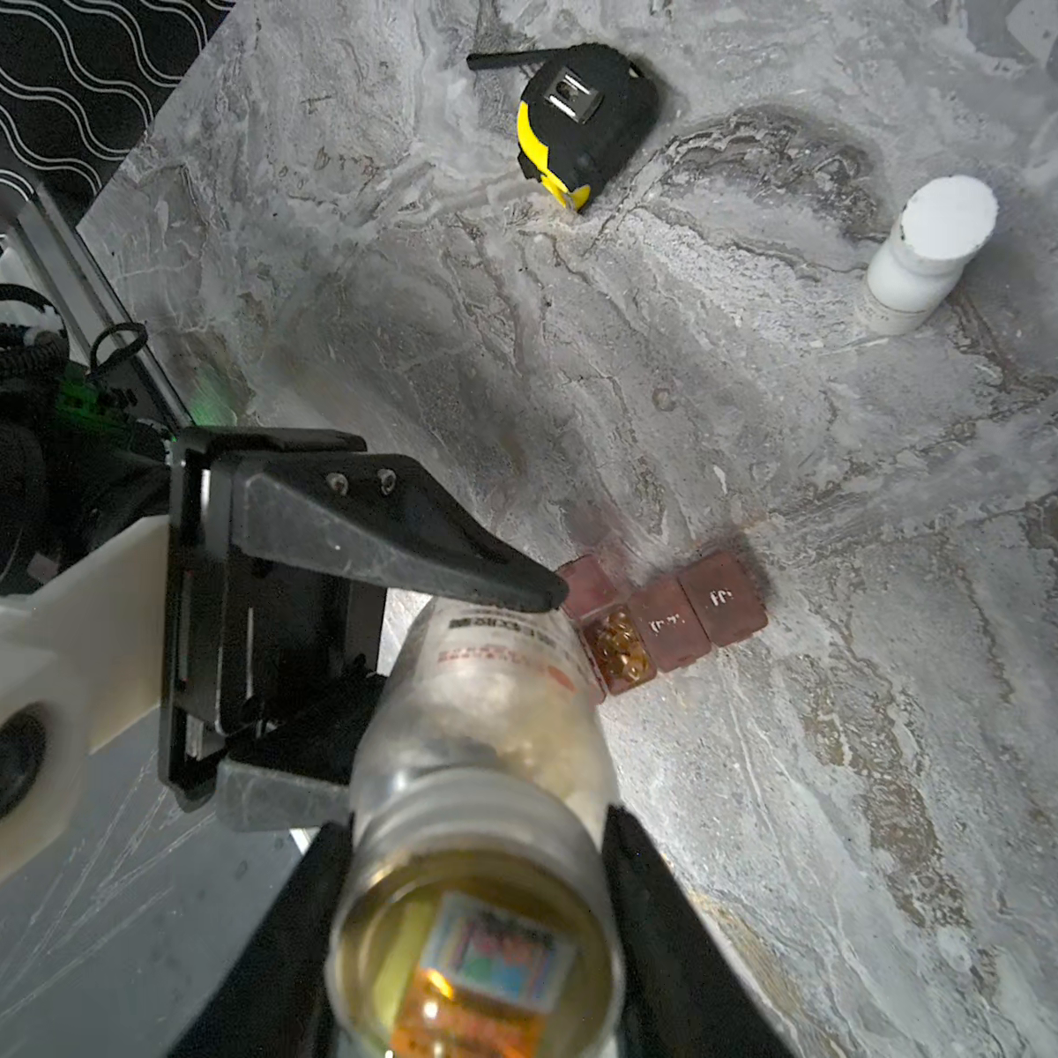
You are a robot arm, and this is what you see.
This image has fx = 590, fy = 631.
<question>If the image were rotated by four quarter turns, would the small white bottle at 948,218 sit on the left or right?</question>
<answer>Right.</answer>
<question>With the camera turned upside down around its lens axis, which side of the small white bottle at 948,218 would the yellow-black tape measure be on, left or right?</question>
<answer>Right.</answer>
